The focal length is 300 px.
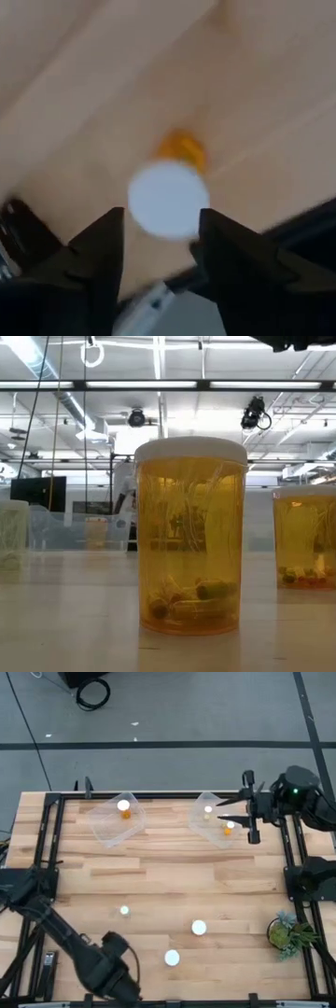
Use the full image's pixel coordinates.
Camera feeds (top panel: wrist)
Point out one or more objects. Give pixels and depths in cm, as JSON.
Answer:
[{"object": "white cap", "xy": [168, 198], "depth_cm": 17.7}]

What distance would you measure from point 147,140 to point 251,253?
16.9 cm

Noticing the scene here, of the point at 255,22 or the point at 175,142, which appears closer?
the point at 255,22

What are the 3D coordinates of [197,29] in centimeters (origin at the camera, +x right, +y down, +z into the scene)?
(1.8, -8.8, 19.4)

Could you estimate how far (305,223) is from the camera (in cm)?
24.3

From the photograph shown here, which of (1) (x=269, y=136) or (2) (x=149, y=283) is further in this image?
(2) (x=149, y=283)

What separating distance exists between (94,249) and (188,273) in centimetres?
23.3

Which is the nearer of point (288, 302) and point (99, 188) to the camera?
point (288, 302)

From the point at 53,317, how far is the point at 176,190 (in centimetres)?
13.9

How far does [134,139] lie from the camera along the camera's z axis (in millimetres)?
233

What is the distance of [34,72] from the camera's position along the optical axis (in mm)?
217

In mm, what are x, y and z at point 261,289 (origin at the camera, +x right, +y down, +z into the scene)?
(19, 25, 65)

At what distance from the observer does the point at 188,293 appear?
29.4 cm

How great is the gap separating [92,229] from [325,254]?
0.743ft

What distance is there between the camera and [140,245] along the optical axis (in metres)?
0.280

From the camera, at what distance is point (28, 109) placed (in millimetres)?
231

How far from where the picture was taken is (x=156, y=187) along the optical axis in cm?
17.5

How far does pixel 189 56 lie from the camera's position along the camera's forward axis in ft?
0.662
